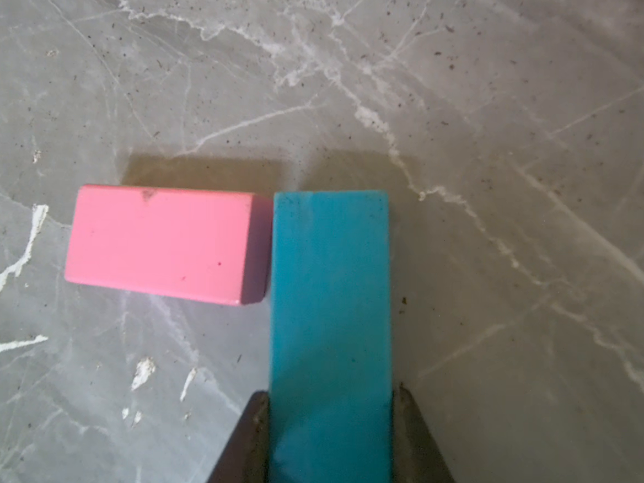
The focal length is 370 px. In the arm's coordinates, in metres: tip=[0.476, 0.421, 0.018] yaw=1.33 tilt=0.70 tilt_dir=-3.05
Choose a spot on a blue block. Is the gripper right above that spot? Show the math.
Blue block: at (331, 326)
Spot straight below the gripper: (325, 413)
Gap right in the image ≈ 0.005 m
Gap up in the image ≈ 0.022 m
Image right, in the arm's axes = (cos(yaw), sin(yaw)) = (cos(1.33), sin(1.33)) = (0.238, 0.971)
Image up, in the arm's axes = (-sin(yaw), cos(yaw)) = (-0.971, 0.238)
Move = gap right × image right + gap up × image up = 0.005 × (0.238, 0.971) + 0.022 × (-0.971, 0.238) = (-0.020, 0.010) m
New position = tip + move = (0.476, 0.421) + (-0.020, 0.010) = (0.456, 0.431) m
Distance to move = √((-0.020)² + 0.010²) = 0.022 m
Lined up (within 0.02 m)? 0.022 ≥ 0.02, so no
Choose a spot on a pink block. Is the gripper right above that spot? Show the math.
Pink block: at (164, 244)
Spot straight below the gripper: (325, 413)
Gap right in the image ≈ -0.044 m
Gap up in the image ≈ 0.040 m
Image right, in the arm's axes = (cos(yaw), sin(yaw)) = (cos(1.33), sin(1.33)) = (0.238, 0.971)
Image up, in the arm's axes = (-sin(yaw), cos(yaw)) = (-0.971, 0.238)
Move = gap right × image right + gap up × image up = -0.044 × (0.238, 0.971) + 0.040 × (-0.971, 0.238) = (-0.049, -0.033) m
New position = tip + move = (0.476, 0.421) + (-0.049, -0.033) = (0.427, 0.388) m
Distance to move = √((-0.049)² + (-0.033)²) = 0.059 m
Lined up (within 0.02 m)? 0.059 ≥ 0.02, so no
